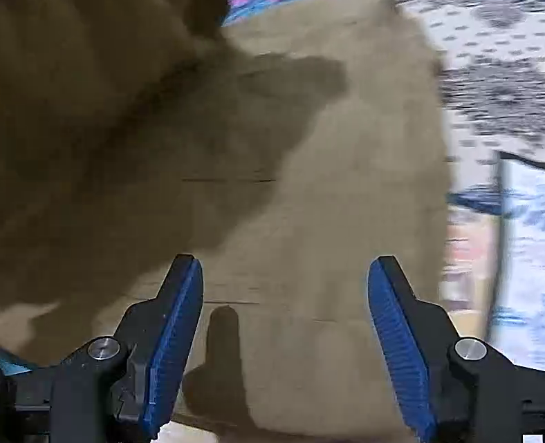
Input: camera-to-spot at pixel 131,258 minus camera-to-spot at pixel 475,349 (cm)? Answer in a sentence.
Output: In this image, the spot at pixel 131,258 is behind the spot at pixel 475,349 by roughly 10 centimetres.
Input: camera-to-spot at pixel 299,121 minus camera-to-spot at pixel 271,250 (cm)? Answer in a sentence.
Output: In this image, the spot at pixel 299,121 is behind the spot at pixel 271,250 by roughly 3 centimetres.
Input: The spot at pixel 281,175 and the spot at pixel 271,250: distance (cm)? Answer in a sentence.
Output: The distance separating the spot at pixel 281,175 and the spot at pixel 271,250 is roughly 4 centimetres.
Input: Where along the depth axis is the spot at pixel 281,175, counting from the camera (cm)? Answer in a sentence.
Output: The camera sees the spot at pixel 281,175 at a depth of 20 centimetres.
Input: please estimate depth for the spot at pixel 212,180
Answer in cm. Answer in a sentence.
Output: Judging by eye, the spot at pixel 212,180 is 20 centimetres from the camera.
Input: I'd like to know the distance between the spot at pixel 475,349 and the spot at pixel 299,121. Answer in cm. Answer in a sentence.
Output: A straight line from the spot at pixel 475,349 to the spot at pixel 299,121 would be 16 centimetres long.
Input: Give me the range from the camera to the spot at pixel 467,237. Answer in cm. Answer in a sentence.
Output: The camera depth at the spot at pixel 467,237 is 19 centimetres.
